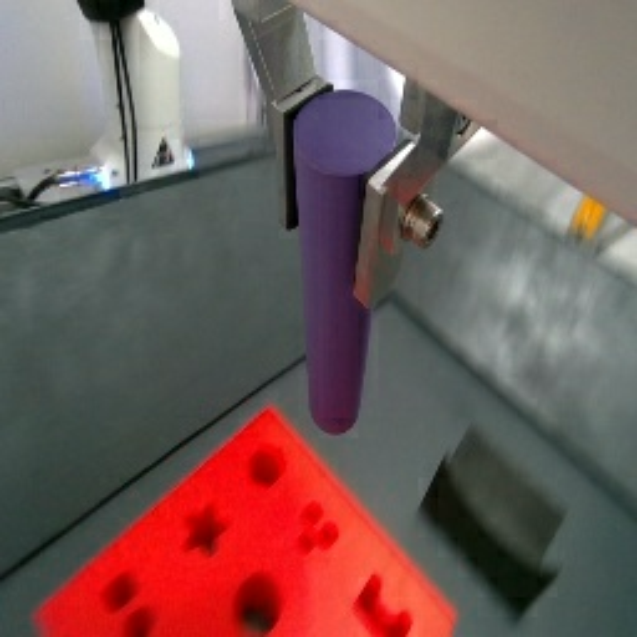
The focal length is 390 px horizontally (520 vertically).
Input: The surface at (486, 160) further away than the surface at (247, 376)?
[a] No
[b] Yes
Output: [b]
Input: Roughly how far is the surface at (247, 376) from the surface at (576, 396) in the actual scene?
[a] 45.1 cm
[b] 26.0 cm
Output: [a]
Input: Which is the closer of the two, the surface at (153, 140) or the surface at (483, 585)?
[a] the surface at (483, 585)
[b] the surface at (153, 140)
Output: [a]
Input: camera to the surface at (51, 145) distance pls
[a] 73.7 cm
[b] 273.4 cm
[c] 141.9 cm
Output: [a]
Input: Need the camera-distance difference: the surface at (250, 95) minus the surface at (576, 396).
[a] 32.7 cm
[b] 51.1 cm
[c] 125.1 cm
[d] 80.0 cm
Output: [b]
